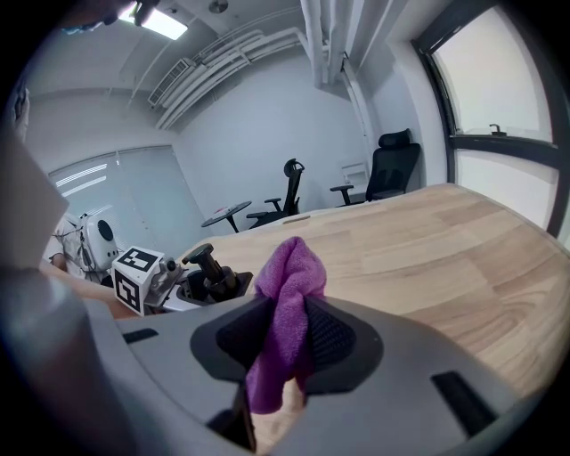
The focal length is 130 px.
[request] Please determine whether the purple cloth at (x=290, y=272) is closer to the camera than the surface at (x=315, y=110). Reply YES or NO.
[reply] YES
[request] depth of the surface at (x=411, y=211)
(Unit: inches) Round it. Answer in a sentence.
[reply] The surface at (x=411, y=211) sits 11 inches from the camera.
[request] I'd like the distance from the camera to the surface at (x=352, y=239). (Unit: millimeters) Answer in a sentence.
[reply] From the lens, the surface at (x=352, y=239) is about 295 millimeters away.
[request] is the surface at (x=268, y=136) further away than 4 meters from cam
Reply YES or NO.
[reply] NO
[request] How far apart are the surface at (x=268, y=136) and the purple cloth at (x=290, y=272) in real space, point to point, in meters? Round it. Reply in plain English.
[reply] Straight-line distance, the surface at (x=268, y=136) to the purple cloth at (x=290, y=272): 2.17 meters.
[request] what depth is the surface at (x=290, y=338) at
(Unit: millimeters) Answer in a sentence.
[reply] The estimated depth of the surface at (x=290, y=338) from the camera is 83 millimeters.
